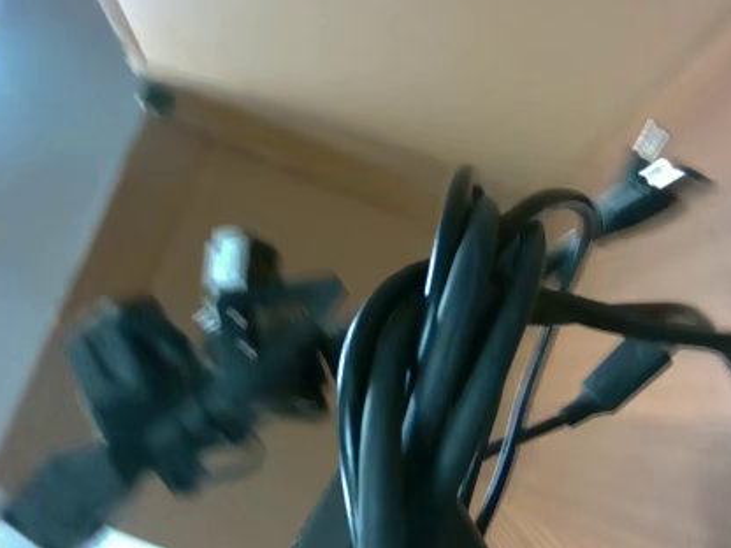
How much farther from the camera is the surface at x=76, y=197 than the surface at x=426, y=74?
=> 1680 mm
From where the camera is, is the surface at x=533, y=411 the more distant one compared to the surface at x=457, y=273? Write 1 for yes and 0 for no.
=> 1
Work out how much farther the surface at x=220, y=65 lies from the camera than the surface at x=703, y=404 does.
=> 631 mm
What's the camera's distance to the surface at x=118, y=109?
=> 2555 mm
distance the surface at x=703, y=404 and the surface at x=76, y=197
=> 2593 mm
